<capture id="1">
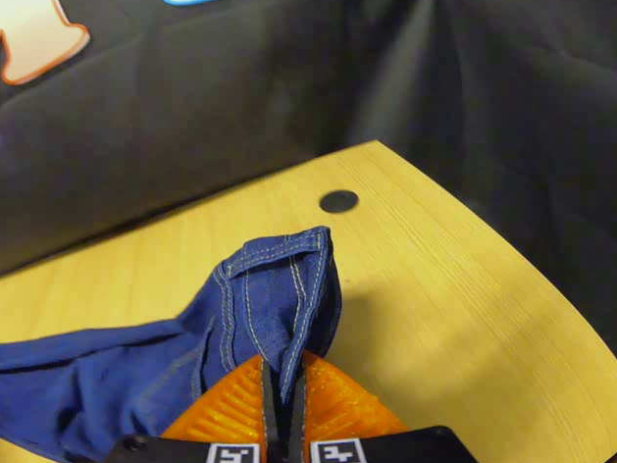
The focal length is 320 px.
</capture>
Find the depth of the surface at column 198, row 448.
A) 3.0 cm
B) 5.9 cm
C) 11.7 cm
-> B) 5.9 cm
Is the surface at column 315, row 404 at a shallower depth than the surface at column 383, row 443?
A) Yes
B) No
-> B) No
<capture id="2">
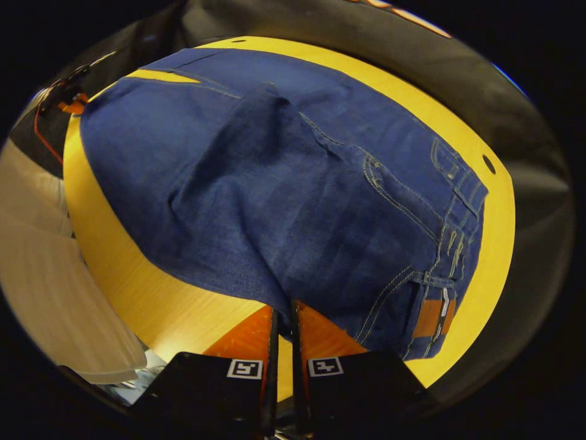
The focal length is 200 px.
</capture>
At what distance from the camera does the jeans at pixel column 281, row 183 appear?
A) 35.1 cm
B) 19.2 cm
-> B) 19.2 cm
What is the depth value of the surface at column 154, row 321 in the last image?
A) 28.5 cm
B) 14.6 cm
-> B) 14.6 cm
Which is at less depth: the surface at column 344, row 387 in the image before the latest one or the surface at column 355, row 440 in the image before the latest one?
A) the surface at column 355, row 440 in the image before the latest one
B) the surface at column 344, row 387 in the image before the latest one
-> A) the surface at column 355, row 440 in the image before the latest one
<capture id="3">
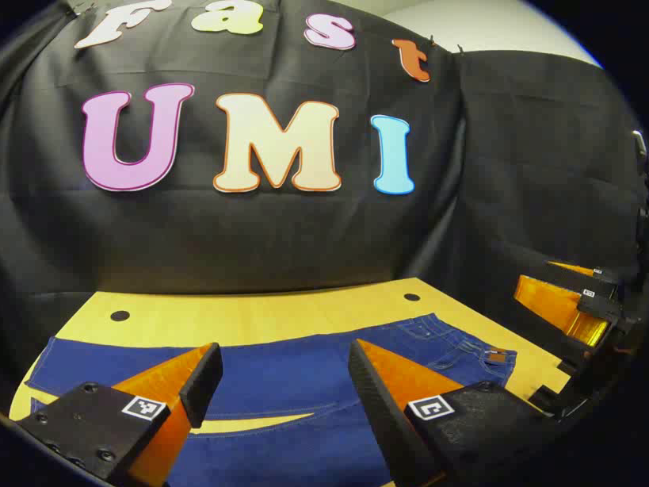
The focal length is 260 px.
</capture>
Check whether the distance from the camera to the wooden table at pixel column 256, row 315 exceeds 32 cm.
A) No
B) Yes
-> B) Yes
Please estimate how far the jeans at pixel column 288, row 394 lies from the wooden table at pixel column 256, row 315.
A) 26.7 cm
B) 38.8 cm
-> A) 26.7 cm
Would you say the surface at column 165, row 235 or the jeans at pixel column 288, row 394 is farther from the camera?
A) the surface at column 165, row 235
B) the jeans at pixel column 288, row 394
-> A) the surface at column 165, row 235
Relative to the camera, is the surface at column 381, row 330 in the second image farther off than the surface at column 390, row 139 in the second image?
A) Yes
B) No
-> B) No
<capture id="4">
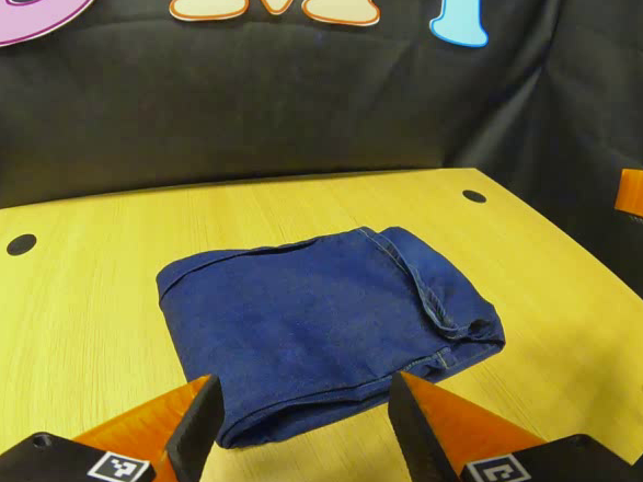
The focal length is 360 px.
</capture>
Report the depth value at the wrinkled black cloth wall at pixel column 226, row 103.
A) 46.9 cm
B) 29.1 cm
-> A) 46.9 cm
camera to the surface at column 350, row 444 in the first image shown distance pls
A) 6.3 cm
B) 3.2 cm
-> A) 6.3 cm
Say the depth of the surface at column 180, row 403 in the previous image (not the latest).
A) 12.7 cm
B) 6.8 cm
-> B) 6.8 cm
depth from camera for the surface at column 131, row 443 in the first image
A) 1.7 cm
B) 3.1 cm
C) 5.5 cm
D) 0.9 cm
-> C) 5.5 cm
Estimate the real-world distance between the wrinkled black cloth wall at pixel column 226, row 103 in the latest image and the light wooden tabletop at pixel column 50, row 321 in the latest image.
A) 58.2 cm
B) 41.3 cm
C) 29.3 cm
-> B) 41.3 cm
